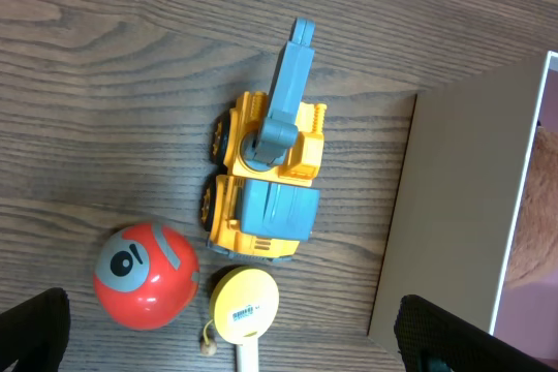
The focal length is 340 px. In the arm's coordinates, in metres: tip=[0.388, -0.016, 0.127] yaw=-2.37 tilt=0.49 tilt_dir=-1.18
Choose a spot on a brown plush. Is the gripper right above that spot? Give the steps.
Brown plush: at (537, 251)
Where the gripper would land: (195, 234)
Gap right in the image: about 0.181 m
Gap up in the image: about 0.000 m
Image right, in the arm's axes = (cos(yaw), sin(yaw)) = (cos(-2.37), sin(-2.37)) = (-0.717, -0.697)
Image up, in the arm's axes = (-sin(yaw), cos(yaw)) = (0.697, -0.717)
Move = gap right * image right + gap up * image up = 0.181 * (-0.717, -0.697) + 0.000 * (0.697, -0.717) = (-0.130, -0.126) m
Target = tip + move = (0.388, -0.016) + (-0.130, -0.126) = (0.258, -0.142) m
Length of the move = sqrt((-0.130)^2 + (-0.126)^2) = 0.181 m
Lined up (within 0.02 m)? 0.181 >= 0.02, so no
